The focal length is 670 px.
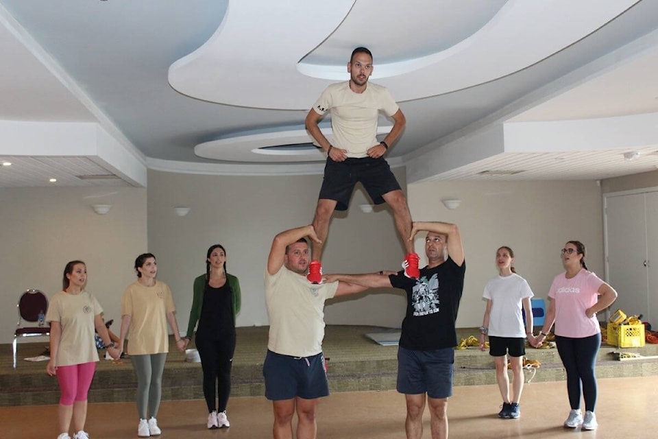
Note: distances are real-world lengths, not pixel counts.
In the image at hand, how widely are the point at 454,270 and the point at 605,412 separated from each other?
3196 millimetres

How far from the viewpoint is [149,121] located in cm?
750

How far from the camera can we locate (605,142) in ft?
23.3

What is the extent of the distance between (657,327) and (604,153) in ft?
11.1

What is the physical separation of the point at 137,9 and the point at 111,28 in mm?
433

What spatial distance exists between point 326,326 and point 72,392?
6573mm

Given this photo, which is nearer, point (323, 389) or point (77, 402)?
point (323, 389)

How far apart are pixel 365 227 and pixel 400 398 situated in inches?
195

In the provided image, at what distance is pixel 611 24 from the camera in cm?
444

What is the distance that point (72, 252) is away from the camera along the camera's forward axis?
9.97 metres

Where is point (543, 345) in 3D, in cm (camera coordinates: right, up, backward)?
(265, -155, -831)

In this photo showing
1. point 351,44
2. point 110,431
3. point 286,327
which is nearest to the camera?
point 286,327

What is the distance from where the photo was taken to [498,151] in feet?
23.7

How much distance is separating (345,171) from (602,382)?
5.39 metres

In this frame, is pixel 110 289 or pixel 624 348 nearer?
pixel 624 348

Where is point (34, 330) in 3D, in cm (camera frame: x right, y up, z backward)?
(-352, -133, -805)

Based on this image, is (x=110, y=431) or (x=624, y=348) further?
(x=624, y=348)

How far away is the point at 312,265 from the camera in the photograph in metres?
3.85

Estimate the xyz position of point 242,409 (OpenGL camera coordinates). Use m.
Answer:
(-0.87, -1.91, -6.74)

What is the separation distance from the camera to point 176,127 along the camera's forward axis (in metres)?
7.94

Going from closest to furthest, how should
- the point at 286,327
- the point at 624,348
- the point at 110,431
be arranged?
the point at 286,327 → the point at 110,431 → the point at 624,348

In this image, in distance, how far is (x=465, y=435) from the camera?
568cm

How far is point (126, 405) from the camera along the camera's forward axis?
7082 mm
